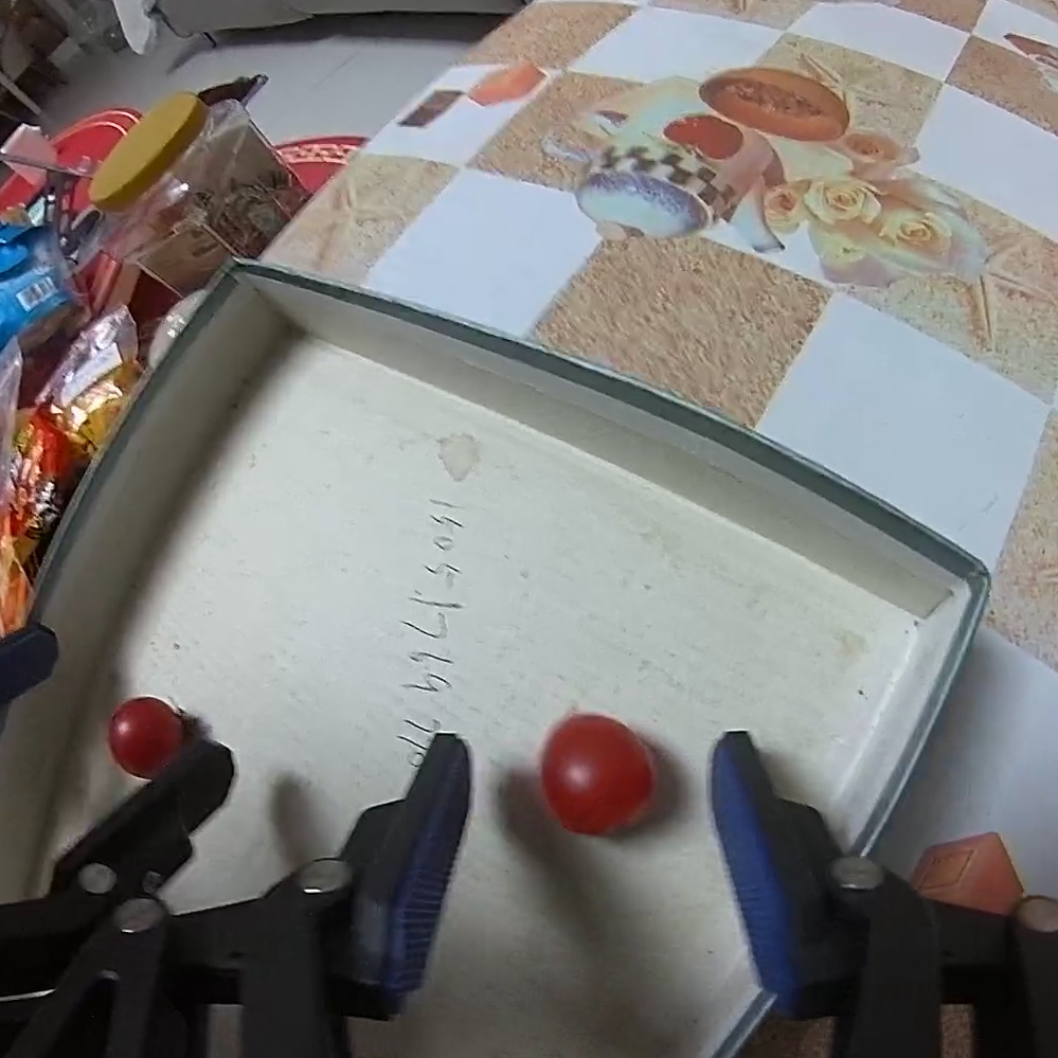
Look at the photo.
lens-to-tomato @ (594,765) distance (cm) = 11.6
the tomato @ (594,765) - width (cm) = 2.1
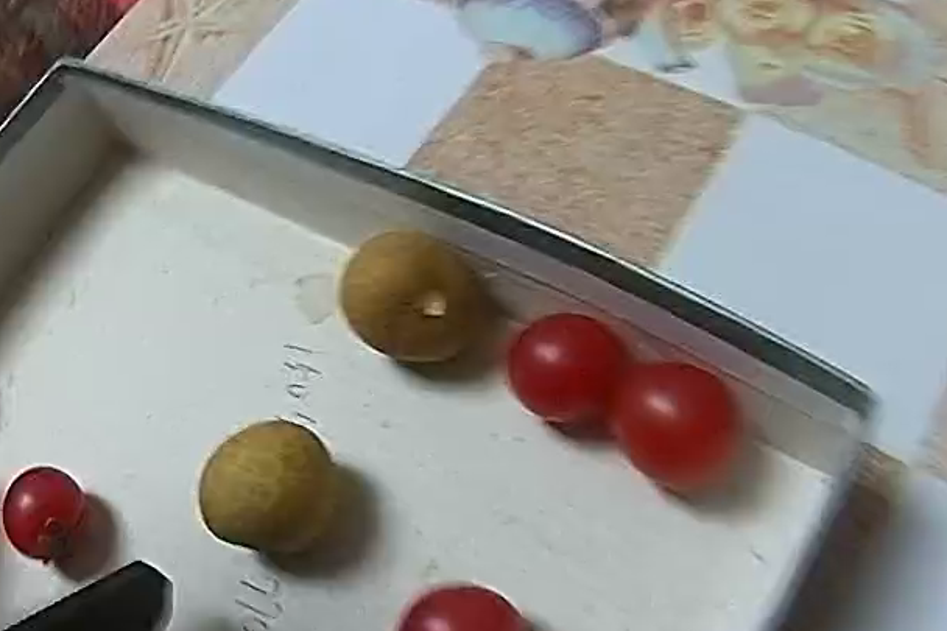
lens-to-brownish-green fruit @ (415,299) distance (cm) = 17.9
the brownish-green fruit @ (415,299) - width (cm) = 2.8
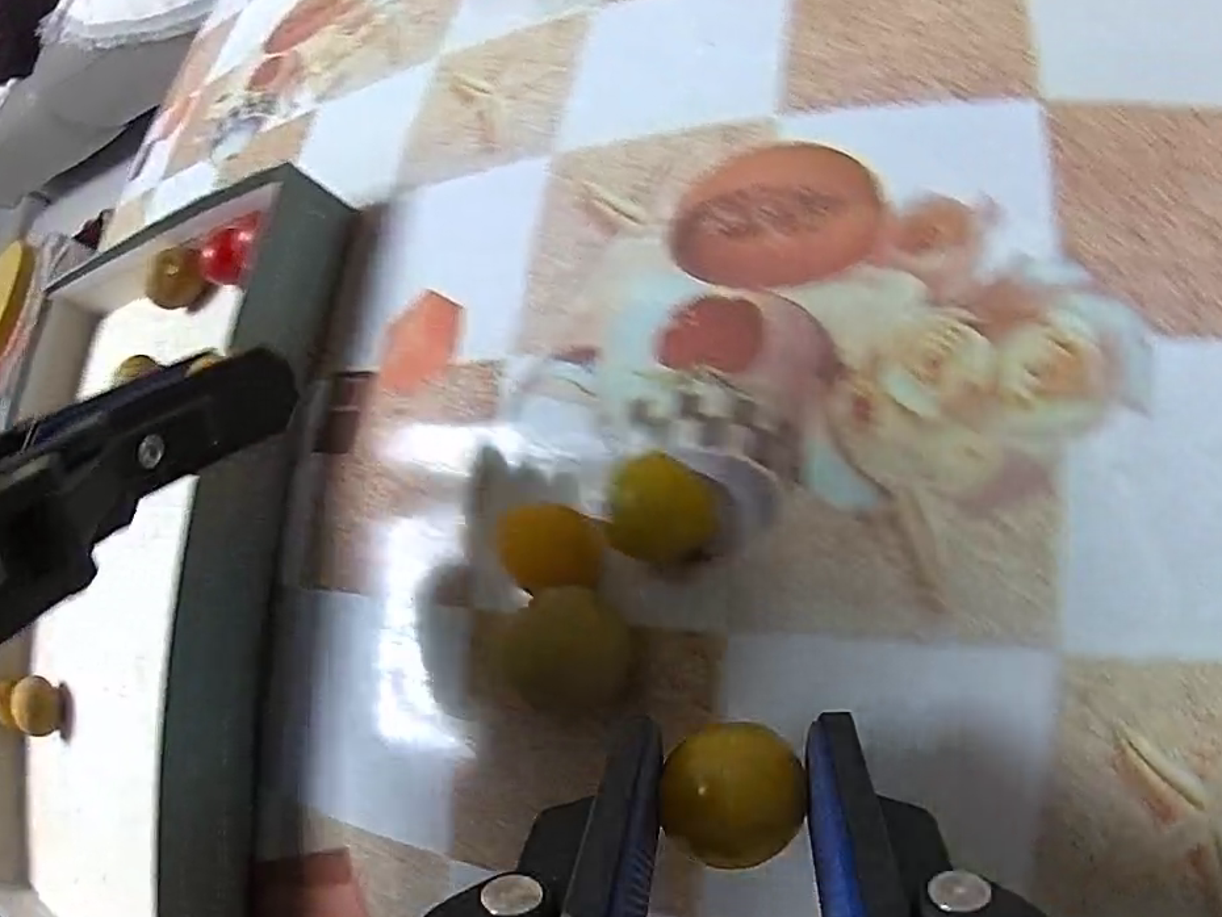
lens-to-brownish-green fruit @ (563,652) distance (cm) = 15.5
